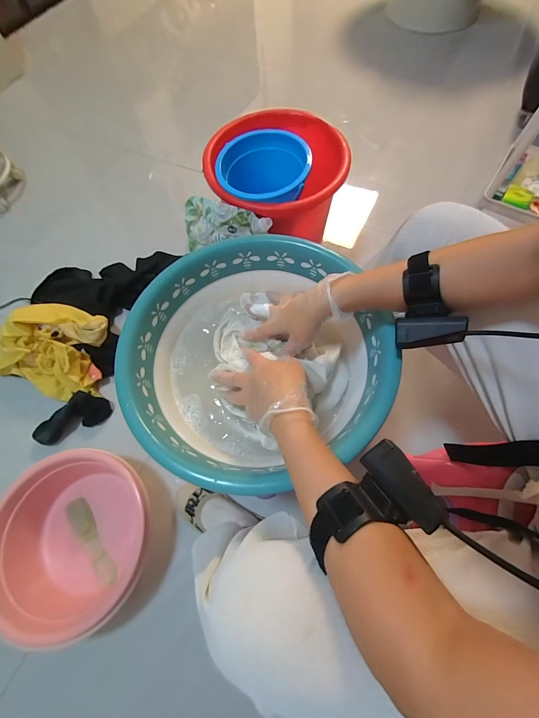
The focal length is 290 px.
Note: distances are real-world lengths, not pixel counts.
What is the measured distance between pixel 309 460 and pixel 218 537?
0.264 m

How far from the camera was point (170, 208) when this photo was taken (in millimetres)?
1347

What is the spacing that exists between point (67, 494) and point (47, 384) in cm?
28.8

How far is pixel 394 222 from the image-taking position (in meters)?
1.215

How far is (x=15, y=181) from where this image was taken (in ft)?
3.582

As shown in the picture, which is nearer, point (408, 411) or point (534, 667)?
point (534, 667)

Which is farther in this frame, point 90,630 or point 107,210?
point 107,210

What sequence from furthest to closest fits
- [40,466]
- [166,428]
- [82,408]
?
[82,408]
[40,466]
[166,428]

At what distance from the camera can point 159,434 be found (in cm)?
36.3

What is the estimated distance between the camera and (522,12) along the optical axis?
1.573m

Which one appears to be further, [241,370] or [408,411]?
[408,411]

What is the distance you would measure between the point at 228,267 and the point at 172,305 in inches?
4.40

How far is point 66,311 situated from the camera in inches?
30.75

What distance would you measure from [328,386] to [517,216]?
0.529m

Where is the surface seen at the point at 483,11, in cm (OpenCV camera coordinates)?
(110.2, -179.1, 150.5)

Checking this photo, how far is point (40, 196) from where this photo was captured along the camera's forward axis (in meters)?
1.226

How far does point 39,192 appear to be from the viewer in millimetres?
1214

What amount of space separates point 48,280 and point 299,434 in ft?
2.926

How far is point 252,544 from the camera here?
0.269 metres

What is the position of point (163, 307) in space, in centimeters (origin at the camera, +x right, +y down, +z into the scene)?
(-16.5, -8.1, 45.5)

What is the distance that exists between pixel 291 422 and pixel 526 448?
1.034 ft

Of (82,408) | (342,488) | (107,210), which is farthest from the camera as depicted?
(107,210)

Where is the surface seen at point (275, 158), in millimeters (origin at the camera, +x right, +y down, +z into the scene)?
(15, -483, 702)
